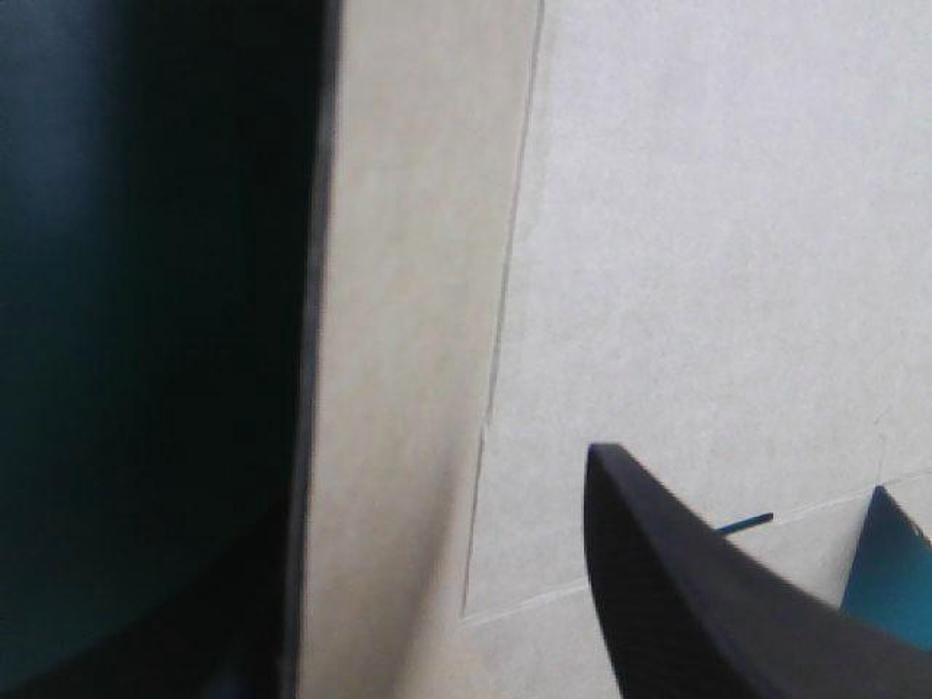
Input: For the fingers to point straight at the board @ (699, 261), how much horizontal and vertical travel is needed, in cm?
Output: 6.5 centimeters to the right, 1.5 centimeters up
Input: how far away is the board @ (699, 261) from the camera in this shot
I need it in cm.
Output: 20.0 centimeters
